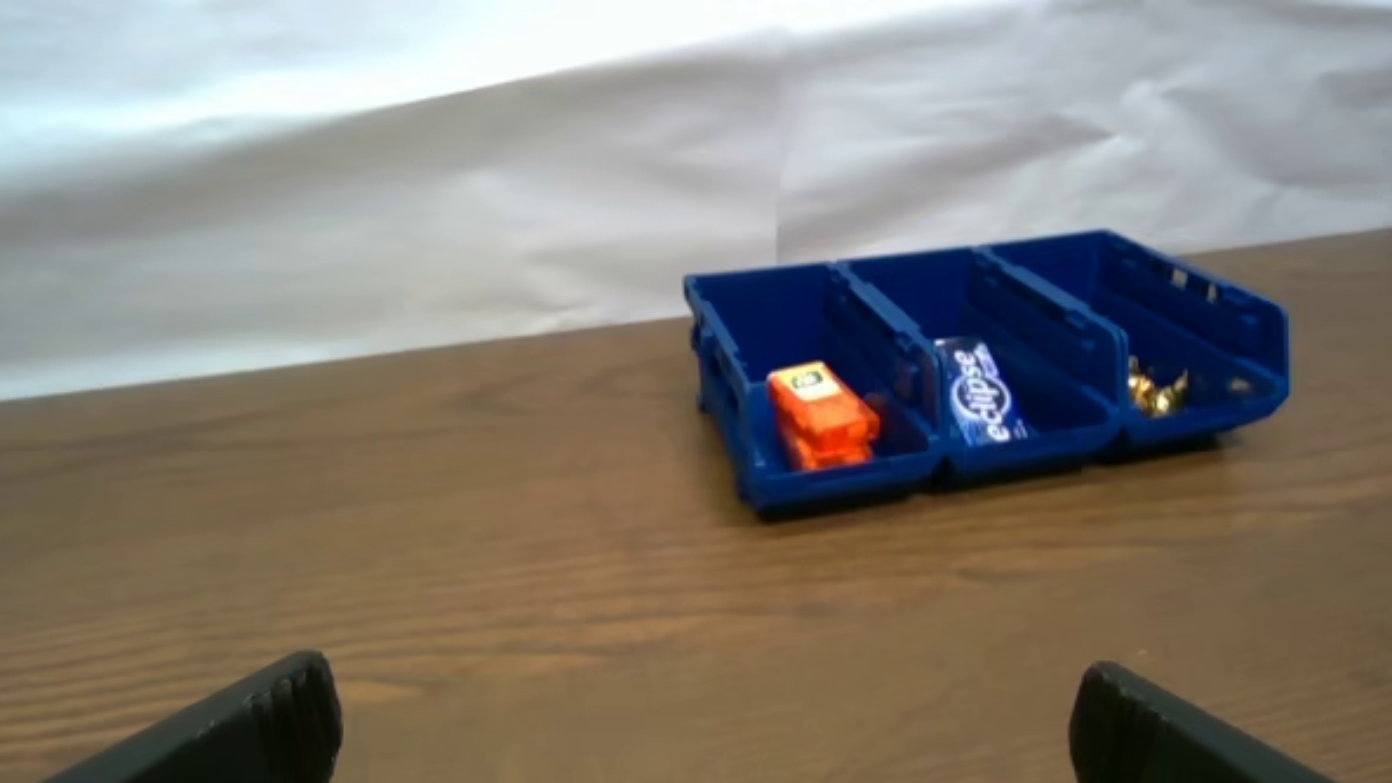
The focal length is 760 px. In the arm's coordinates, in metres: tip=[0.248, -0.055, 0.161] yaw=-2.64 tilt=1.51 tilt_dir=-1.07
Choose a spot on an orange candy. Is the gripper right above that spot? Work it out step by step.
Orange candy: pixel (821, 412)
Going straight down, the gripper lands: below the image
Error right in the image: about 0.046 m
Error up in the image: about 0.288 m
Image right, in the arm's axes = (cos(yaw), sin(yaw)) = (cos(-2.64), sin(-2.64)) = (-0.877, -0.481)
Image up, in the arm's axes = (-sin(yaw), cos(yaw)) = (0.481, -0.877)
Move = error right * image right + error up * image up = 0.046 * (-0.877, -0.481) + 0.288 * (0.481, -0.877) = (0.098, -0.275) m
Goal = tip + move = (0.248, -0.055) + (0.098, -0.275) = (0.346, -0.330) m
Distance to move = sqrt(0.098^2 + (-0.275)^2) = 0.292 m
Lined up (within 0.02 m)? 0.292 >= 0.02, so no
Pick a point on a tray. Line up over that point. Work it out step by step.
Tray: pixel (835, 480)
Going straight down, the gripper lands: below the image
Error right in the image: about 0.051 m
Error up in the image: about 0.253 m
Image right, in the arm's axes = (cos(yaw), sin(yaw)) = (cos(-2.64), sin(-2.64)) = (-0.877, -0.481)
Image up, in the arm's axes = (-sin(yaw), cos(yaw)) = (0.481, -0.877)
Move = error right * image right + error up * image up = 0.051 * (-0.877, -0.481) + 0.253 * (0.481, -0.877) = (0.077, -0.246) m
Goal = tip + move = (0.248, -0.055) + (0.077, -0.246) = (0.325, -0.301) m
Distance to move = sqrt(0.077^2 + (-0.246)^2) = 0.258 m
Already lined up (within 0.02 m)? 0.258 >= 0.02, so no
